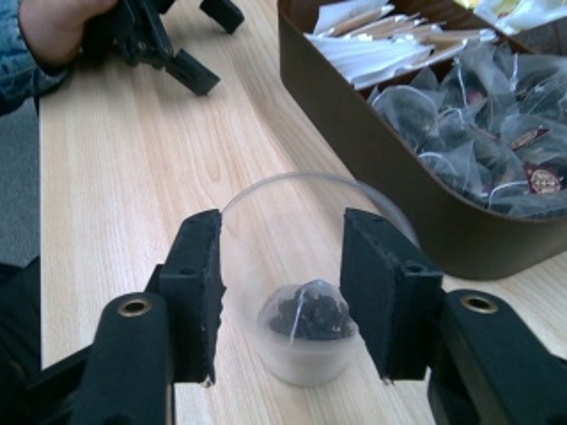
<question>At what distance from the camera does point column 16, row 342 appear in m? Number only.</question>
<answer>0.275</answer>
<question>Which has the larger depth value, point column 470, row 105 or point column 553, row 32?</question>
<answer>point column 553, row 32</answer>
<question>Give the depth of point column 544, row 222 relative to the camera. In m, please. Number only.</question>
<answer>0.173</answer>
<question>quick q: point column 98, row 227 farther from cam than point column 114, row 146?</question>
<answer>No</answer>
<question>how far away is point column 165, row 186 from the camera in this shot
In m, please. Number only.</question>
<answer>0.268</answer>
